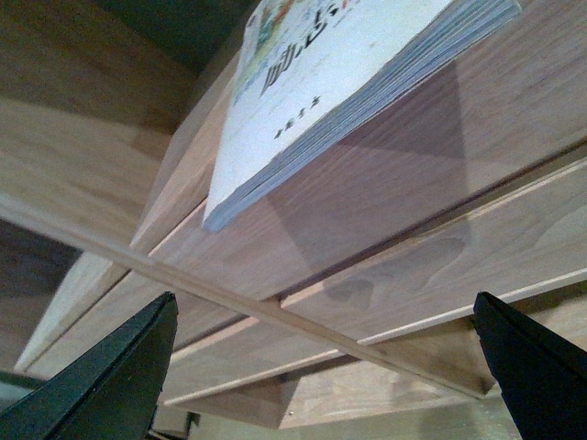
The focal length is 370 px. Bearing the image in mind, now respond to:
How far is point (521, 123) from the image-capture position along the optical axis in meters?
0.20

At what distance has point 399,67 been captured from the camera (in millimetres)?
106

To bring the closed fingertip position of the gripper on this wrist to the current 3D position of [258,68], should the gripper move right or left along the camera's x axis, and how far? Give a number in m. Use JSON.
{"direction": "left", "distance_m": 0.028}

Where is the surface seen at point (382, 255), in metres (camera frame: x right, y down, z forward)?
(0.079, 0.028, 0.324)

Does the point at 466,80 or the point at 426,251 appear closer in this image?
the point at 466,80

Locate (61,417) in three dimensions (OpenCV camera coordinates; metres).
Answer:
(-0.038, 0.031, 0.059)

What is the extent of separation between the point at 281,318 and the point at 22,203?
0.900 feet

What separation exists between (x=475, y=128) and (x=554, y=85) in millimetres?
39

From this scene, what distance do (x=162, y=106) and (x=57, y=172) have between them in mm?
171

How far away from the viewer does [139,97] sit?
0.43m

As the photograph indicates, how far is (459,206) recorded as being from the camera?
0.866 feet

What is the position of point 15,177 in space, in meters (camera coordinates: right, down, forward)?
(-0.226, -0.038, 0.294)

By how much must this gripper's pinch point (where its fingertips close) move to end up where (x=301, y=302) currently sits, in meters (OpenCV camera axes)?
(0.001, 0.062, 0.295)

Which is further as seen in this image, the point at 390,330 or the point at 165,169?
the point at 390,330

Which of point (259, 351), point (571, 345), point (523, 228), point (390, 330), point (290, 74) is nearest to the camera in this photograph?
point (571, 345)

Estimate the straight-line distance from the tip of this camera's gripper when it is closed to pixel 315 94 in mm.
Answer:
78

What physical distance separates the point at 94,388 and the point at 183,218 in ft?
0.77

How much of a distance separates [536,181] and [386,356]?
351 mm

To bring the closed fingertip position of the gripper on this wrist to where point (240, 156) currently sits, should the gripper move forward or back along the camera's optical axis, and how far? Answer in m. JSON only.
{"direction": "forward", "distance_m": 0.067}

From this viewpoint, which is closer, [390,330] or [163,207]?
[163,207]

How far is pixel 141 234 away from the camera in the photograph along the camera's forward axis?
0.32 m

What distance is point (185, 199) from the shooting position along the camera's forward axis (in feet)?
0.90

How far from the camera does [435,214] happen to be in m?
0.27

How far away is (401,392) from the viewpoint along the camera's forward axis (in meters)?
0.75

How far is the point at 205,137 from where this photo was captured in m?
0.28

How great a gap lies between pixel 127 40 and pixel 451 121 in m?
0.44

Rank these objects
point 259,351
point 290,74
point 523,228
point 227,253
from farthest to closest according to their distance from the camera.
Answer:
point 259,351, point 227,253, point 523,228, point 290,74
